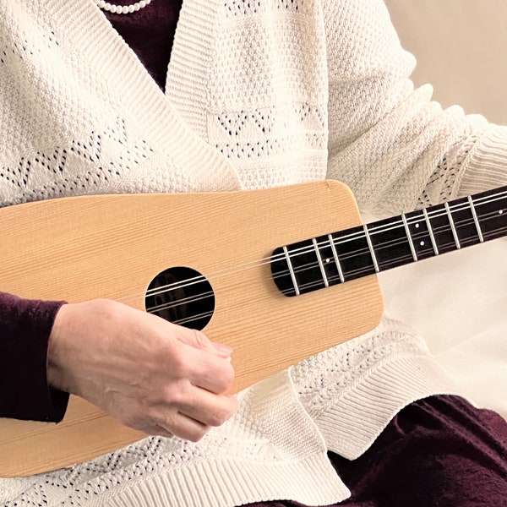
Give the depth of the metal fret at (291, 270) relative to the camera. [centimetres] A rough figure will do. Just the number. 81
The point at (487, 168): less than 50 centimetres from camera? No.
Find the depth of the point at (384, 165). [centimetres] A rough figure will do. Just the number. 94
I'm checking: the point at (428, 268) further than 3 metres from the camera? No.
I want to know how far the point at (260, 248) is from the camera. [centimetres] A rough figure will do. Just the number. 82
